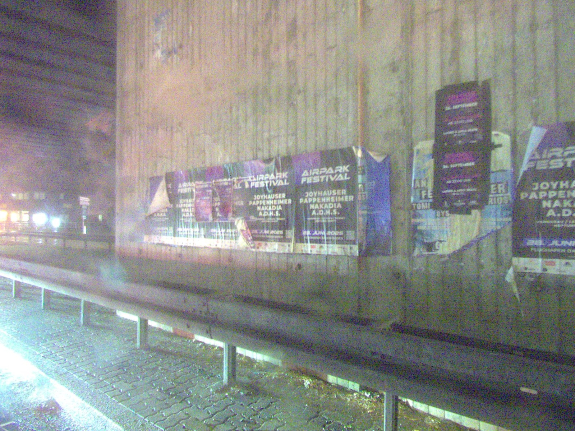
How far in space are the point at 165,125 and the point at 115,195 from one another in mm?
1419

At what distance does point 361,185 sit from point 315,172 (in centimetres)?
41

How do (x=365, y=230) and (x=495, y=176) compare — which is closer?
(x=495, y=176)

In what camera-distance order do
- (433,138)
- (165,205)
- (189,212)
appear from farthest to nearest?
(165,205)
(189,212)
(433,138)

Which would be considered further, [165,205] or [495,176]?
[165,205]

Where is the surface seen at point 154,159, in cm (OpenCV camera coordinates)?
(-167, -68, 437)

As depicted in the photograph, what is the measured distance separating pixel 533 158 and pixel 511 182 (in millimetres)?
168

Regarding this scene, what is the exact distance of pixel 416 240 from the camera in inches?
102

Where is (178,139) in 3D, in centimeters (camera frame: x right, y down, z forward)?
(-128, -86, 411)

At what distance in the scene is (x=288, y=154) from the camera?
10.5 ft

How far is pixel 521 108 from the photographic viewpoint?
2.22 metres

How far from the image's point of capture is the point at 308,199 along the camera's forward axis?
3064 mm

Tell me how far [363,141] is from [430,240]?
867mm

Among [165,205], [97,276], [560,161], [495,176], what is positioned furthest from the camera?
[97,276]

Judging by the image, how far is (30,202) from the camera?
54.5 metres

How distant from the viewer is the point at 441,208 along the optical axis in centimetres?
247

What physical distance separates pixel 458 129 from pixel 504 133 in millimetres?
251

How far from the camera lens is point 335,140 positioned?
9.64 ft

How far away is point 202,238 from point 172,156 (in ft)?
3.49

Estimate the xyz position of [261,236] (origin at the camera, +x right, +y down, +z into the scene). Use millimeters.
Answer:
(-249, 194, 3365)

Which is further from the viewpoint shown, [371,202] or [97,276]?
[97,276]

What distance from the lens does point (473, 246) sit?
7.73 feet

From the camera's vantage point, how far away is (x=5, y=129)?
44.4ft
